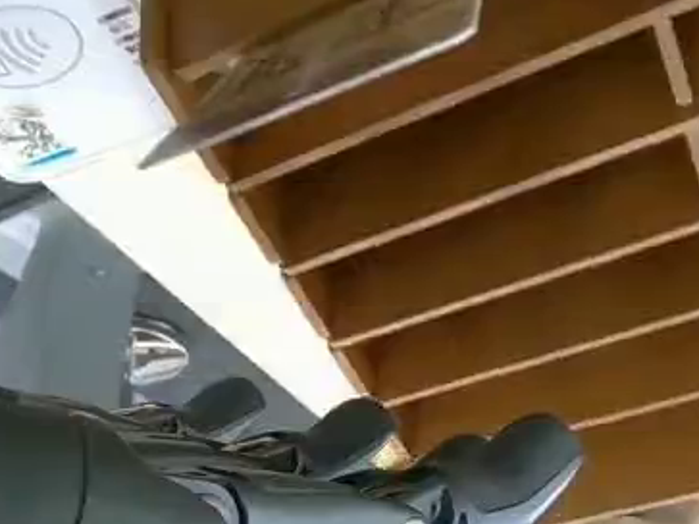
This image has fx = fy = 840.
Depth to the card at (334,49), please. 5.6 in
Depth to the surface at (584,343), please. 8.3 in
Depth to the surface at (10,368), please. 55.1 in
